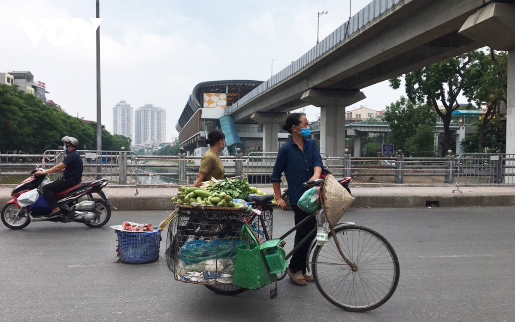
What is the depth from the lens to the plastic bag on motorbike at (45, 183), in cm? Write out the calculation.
Opposite edges: (49, 178), (39, 191)
Real size across the view ≈ 28.5 cm
Size in the image = √((49 − 39)² + (191 − 178)²) = 16 px
Focal length ≈ 420 px
Distance = focal length × real size ÷ size in the image = 420 × 28.5 ÷ 16 = 748.1 cm
